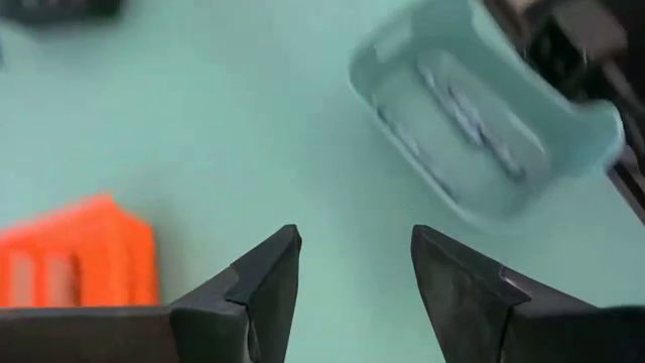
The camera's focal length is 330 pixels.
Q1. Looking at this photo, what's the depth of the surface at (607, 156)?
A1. 17.2 cm

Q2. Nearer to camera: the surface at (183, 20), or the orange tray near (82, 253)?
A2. the orange tray near (82, 253)

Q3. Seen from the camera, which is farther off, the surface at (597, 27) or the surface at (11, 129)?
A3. the surface at (11, 129)

